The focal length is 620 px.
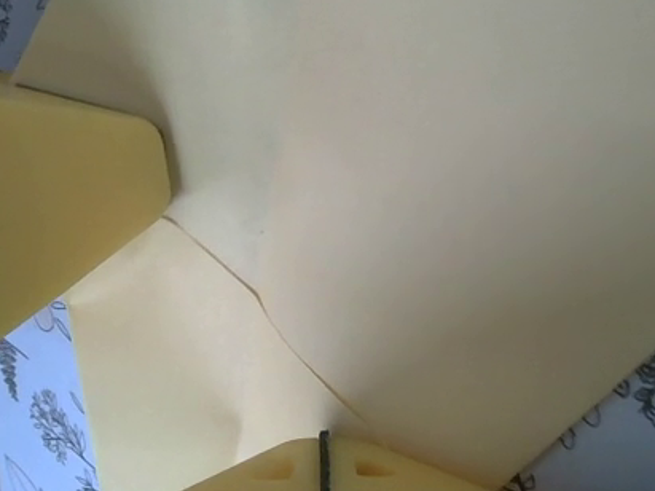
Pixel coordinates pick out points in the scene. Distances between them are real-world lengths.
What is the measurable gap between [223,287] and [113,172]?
2.5cm

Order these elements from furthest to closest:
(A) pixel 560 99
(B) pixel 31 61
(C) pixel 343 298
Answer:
1. (B) pixel 31 61
2. (C) pixel 343 298
3. (A) pixel 560 99

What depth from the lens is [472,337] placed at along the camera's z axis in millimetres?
78

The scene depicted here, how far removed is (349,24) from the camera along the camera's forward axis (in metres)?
0.080

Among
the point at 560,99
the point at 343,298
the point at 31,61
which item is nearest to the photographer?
the point at 560,99

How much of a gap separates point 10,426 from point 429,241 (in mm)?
139

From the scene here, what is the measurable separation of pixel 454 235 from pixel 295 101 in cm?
2.9

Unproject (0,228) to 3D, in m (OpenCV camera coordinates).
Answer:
(-0.040, -0.002, 0.075)

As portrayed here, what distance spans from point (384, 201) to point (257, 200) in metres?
0.022

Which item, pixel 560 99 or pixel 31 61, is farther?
pixel 31 61

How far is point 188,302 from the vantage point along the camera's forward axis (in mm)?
107

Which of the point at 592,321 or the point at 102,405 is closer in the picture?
the point at 592,321

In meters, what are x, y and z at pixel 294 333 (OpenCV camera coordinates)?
(-0.005, 0.013, 0.095)

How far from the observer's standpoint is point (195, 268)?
0.104m

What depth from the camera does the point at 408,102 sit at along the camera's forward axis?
3.02 inches

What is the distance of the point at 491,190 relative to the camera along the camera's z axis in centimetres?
7.3

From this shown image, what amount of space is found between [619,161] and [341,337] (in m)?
0.043

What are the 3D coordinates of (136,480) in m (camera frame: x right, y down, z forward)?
(-0.040, 0.049, 0.130)

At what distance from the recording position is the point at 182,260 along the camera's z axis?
0.106m

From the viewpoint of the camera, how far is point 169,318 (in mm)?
111

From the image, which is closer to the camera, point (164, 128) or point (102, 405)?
point (164, 128)

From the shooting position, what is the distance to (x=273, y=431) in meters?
0.102

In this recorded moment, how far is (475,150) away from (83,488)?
0.411 feet
